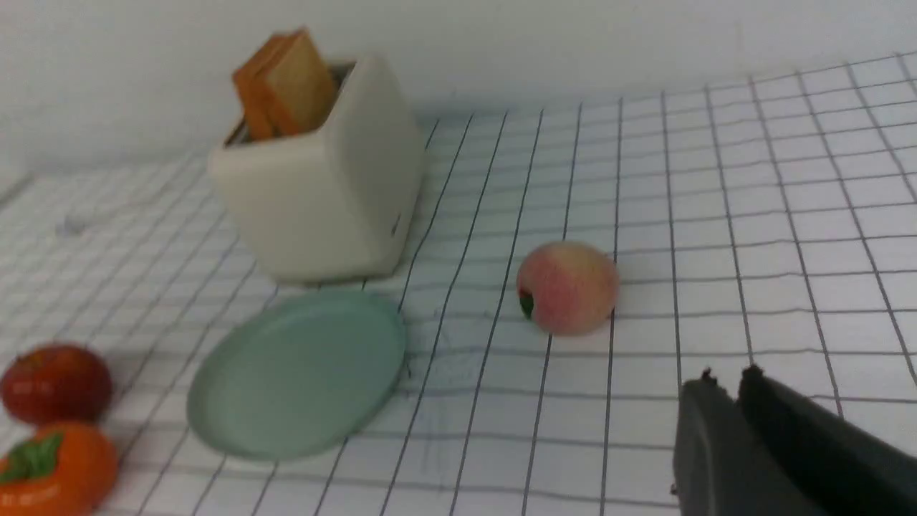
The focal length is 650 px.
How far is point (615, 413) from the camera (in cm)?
45.1
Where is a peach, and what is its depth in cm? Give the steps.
Location: (568, 282)
Opposite edges: (517, 283), (617, 292)
Apparent size = sqrt((617 - 517)**2 + (292 - 283)**2) = 100 px
Real size ~ 7.5 cm
Distance from the camera = focal length * real size / apparent size = 650 * 7.5 / 100 = 48.8 cm
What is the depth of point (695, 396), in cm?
10.1
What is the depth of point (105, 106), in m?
0.97
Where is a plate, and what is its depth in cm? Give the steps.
Location: (297, 375)
Opposite edges: (190, 427), (405, 330)
Apparent size = sqrt((405 - 190)**2 + (427 - 330)**2) = 236 px
Real size ~ 18.4 cm
Distance from the camera = focal length * real size / apparent size = 650 * 18.4 / 236 = 50.7 cm
